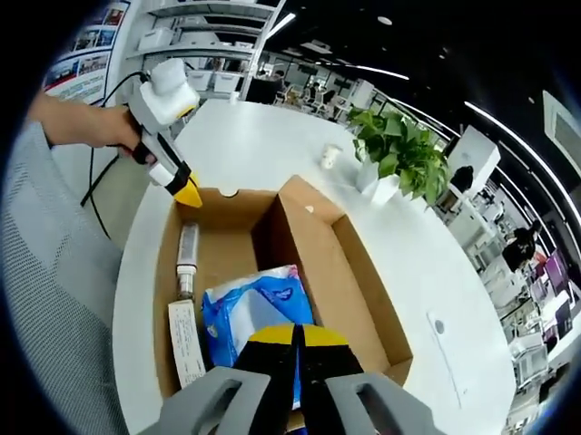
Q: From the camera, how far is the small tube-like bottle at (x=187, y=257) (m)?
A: Around 0.225 meters.
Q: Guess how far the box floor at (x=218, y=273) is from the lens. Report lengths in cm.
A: Around 25.6 centimeters.
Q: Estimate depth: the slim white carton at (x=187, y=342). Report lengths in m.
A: Around 0.133 meters.
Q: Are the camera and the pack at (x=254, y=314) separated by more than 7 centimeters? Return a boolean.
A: True
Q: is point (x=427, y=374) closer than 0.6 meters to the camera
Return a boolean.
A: True
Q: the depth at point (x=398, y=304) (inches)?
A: Around 13.1 inches.
